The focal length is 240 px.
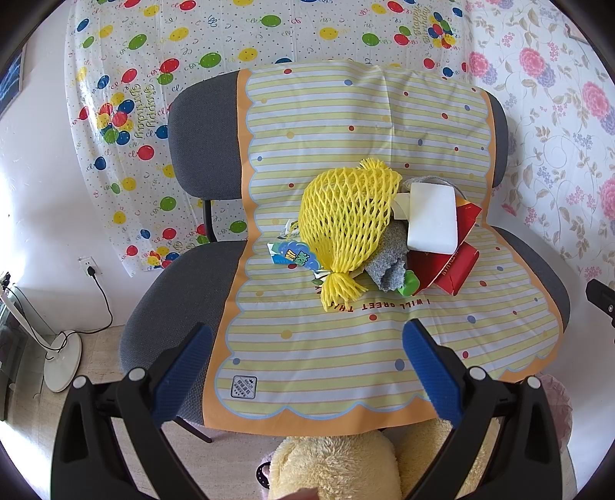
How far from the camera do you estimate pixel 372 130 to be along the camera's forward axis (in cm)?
38.3

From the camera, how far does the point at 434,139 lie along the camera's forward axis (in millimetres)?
399

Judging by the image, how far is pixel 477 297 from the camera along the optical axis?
0.302m

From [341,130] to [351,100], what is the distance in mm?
64

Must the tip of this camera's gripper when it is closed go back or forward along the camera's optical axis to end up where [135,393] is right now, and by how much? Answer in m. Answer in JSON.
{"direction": "back", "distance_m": 0.077}

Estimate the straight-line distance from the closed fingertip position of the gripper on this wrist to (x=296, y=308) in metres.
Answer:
0.197

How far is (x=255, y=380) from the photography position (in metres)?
0.244

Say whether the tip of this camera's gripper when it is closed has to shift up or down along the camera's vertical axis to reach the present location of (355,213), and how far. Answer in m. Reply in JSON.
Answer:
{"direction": "up", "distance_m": 0.091}

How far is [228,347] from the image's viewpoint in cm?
27.9

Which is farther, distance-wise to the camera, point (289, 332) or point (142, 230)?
point (142, 230)

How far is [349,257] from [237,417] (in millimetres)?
232

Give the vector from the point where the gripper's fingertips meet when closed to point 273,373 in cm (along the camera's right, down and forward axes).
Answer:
(-3.8, 9.6, 11.9)

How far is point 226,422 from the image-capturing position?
20.9 centimetres

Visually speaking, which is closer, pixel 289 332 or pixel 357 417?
pixel 357 417

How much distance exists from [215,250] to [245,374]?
0.285 metres

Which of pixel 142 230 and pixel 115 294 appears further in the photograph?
pixel 115 294

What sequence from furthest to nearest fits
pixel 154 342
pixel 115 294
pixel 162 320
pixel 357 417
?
pixel 115 294 → pixel 162 320 → pixel 154 342 → pixel 357 417

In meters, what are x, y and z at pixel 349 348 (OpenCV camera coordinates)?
(0.050, 0.104, 0.262)

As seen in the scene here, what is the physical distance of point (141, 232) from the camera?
24.27 inches

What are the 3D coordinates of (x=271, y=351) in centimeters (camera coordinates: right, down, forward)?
(-4.3, 11.2, 27.3)

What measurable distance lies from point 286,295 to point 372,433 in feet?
0.756

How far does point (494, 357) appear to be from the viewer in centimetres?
22.5

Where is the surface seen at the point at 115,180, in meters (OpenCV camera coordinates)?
(-0.557, -0.230, 0.491)

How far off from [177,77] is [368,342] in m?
0.685

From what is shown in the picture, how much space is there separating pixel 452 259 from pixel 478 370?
0.293 meters

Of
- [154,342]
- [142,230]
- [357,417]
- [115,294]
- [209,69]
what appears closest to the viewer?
[357,417]

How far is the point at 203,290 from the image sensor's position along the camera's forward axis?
363 mm
